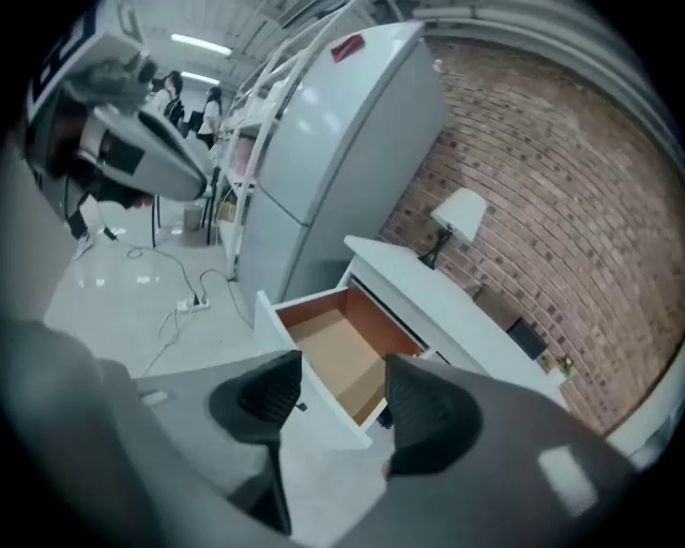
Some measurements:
closest to lens, point column 387, row 250 or point column 491, row 283 - point column 387, row 250
dist point column 491, row 283 to point column 387, row 250 - 60.1 centimetres
farther target (point column 367, row 217, point column 389, row 228) - point column 389, row 228
